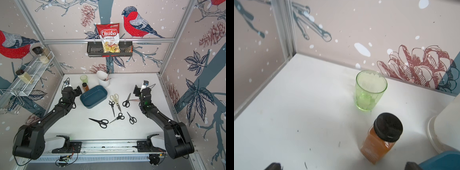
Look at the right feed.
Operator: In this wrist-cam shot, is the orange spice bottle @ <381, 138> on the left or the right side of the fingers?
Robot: Right
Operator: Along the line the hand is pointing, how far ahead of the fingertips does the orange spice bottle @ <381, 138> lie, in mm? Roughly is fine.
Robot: 91 mm
